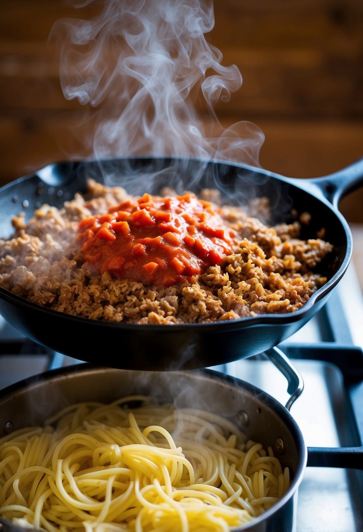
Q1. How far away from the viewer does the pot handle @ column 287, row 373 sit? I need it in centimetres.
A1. 67.9 centimetres

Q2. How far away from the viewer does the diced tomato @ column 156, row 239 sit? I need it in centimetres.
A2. 65.5 centimetres

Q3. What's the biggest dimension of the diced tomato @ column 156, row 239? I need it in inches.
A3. 4.9 inches

